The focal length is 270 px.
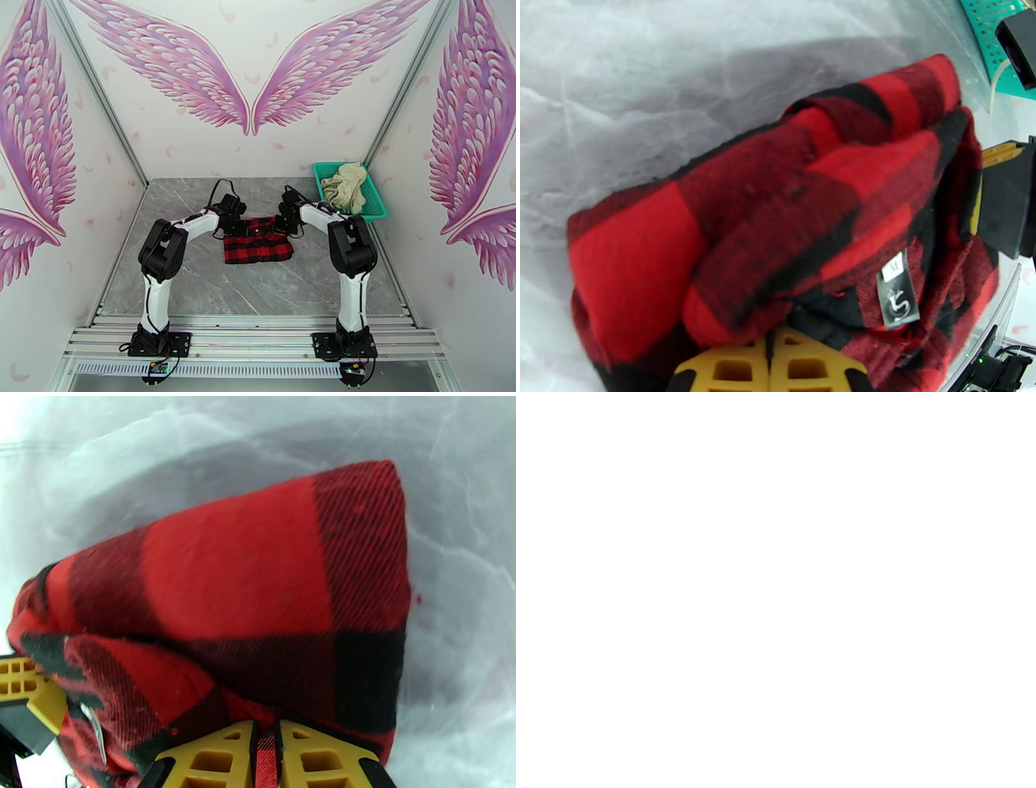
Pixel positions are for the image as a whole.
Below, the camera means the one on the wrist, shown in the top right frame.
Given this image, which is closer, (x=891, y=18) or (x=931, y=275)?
(x=931, y=275)

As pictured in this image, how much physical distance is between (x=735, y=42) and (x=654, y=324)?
110 millimetres

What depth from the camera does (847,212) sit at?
70 millimetres

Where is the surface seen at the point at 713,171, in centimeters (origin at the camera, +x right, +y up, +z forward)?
(-1.7, 0.9, 7.9)

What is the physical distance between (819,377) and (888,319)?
0.182 ft

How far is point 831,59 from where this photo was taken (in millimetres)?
122

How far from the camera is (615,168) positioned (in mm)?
87

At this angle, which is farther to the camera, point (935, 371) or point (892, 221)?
point (935, 371)

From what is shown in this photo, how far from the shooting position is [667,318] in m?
0.068

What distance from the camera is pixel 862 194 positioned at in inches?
2.83

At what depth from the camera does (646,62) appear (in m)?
0.086

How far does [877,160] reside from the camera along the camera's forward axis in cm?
7.7

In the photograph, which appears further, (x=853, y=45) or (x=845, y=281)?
(x=853, y=45)

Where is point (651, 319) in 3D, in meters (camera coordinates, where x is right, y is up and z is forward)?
(-0.033, -0.033, 0.065)

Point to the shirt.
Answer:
(778, 212)

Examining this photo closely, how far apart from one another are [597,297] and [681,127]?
0.067 meters

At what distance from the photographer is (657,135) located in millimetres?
92

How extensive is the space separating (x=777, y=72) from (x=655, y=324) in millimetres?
108
